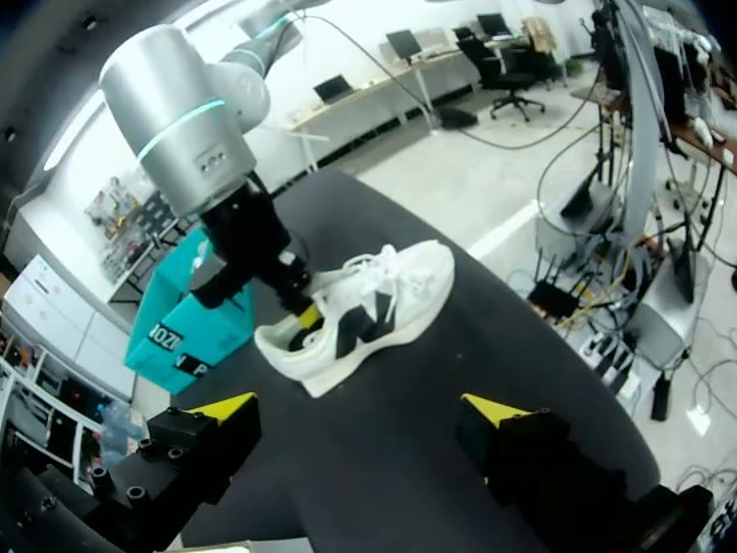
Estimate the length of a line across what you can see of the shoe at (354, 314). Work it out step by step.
Real size ≈ 27.9 cm
Edges: (271, 365), (452, 256)
Size in the image = √((452 - 271)² + (365 - 256)²) = 211 px
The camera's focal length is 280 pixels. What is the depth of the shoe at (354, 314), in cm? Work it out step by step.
Depth = focal length × real size / size in the image = 280 × 27.9 / 211 = 37.0 cm
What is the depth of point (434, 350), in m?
0.35
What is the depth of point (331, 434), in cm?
33.4
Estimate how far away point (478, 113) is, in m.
2.53
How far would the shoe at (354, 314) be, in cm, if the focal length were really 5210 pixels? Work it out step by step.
Depth = focal length × real size / size in the image = 5210 × 27.9 / 211 = 688.9 cm
